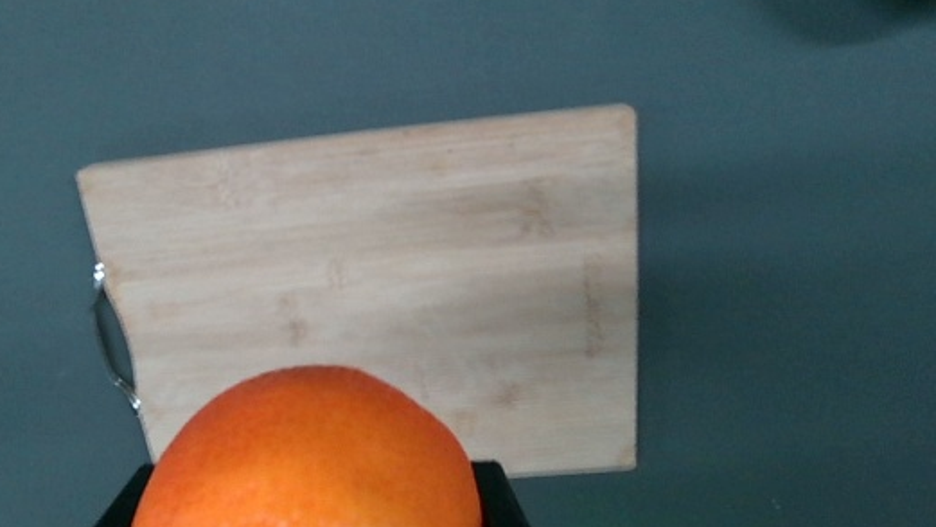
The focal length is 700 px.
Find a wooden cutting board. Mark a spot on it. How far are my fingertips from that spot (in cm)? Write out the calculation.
Where the fingertips would meet: pixel (322, 521), depth ~ 16.4 cm
Wooden cutting board: pixel (455, 259), depth ~ 42.2 cm
Forward = object depth - fingertip depth = 42.2 - 16.4 = 25.8 cm
Right of the fingertips ~ 6.4 cm
Down from the fingertips ~ -6.1 cm
Distance = sqrt(forward**2 + right**2 + down**2) = sqrt(25.8**2 + 6.4**2 + (-6.1)**2) = 27.3 cm
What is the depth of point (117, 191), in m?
0.42
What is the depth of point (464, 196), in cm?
40.9
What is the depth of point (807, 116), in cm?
39.0
